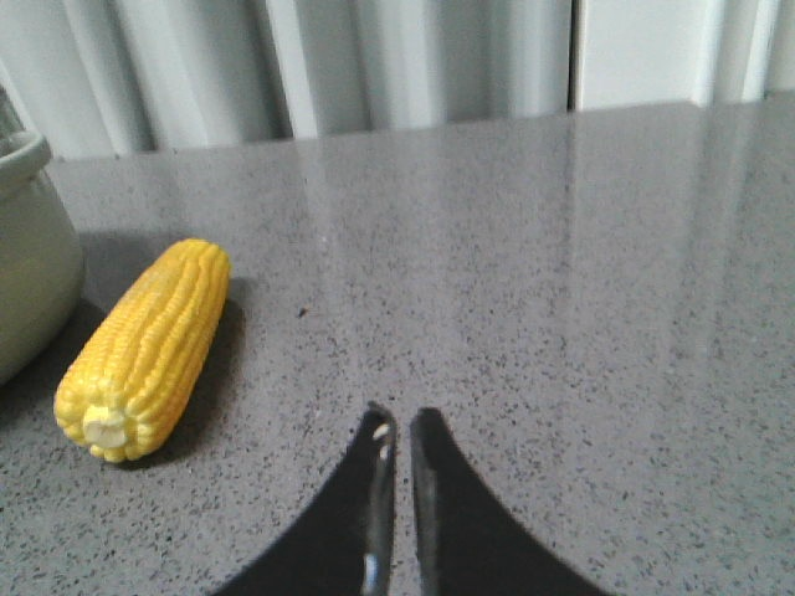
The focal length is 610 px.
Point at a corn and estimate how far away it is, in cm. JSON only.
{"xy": [122, 396], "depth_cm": 24.0}
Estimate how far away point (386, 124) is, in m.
0.678
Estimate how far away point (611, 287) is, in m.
0.346
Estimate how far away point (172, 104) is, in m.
0.647
